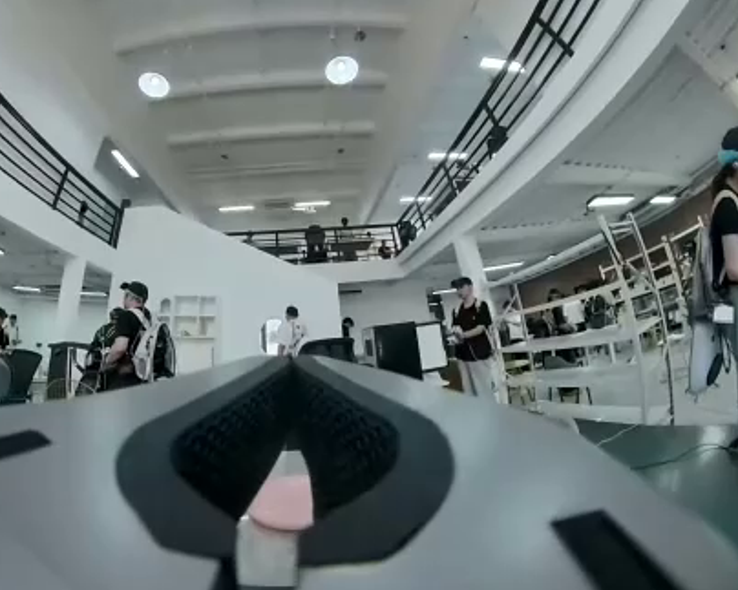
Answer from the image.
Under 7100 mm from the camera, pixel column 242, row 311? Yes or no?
Yes

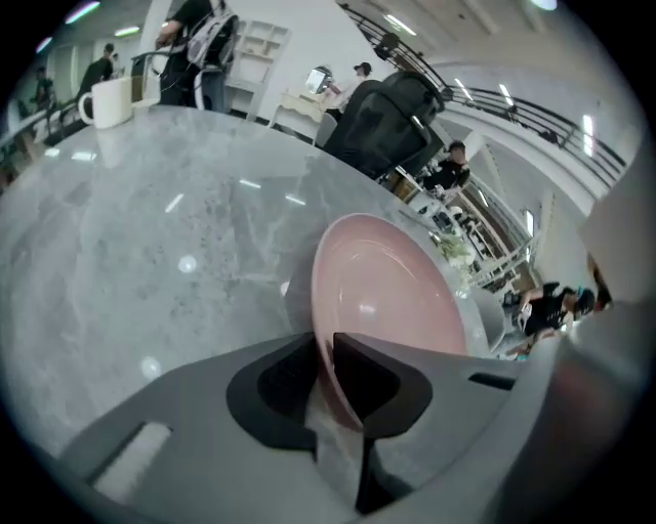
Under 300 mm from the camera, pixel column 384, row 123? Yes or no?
No

